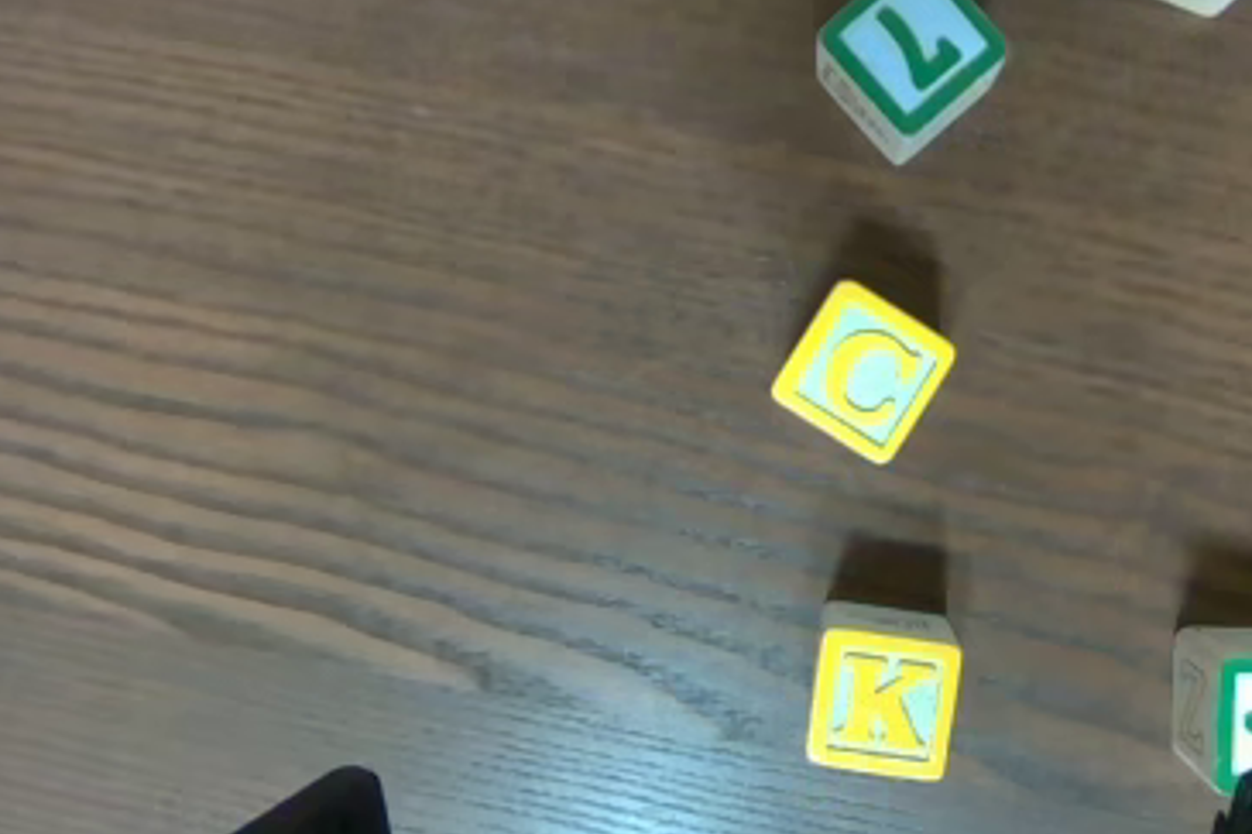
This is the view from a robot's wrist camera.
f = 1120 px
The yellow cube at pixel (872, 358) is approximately 30 mm in width.
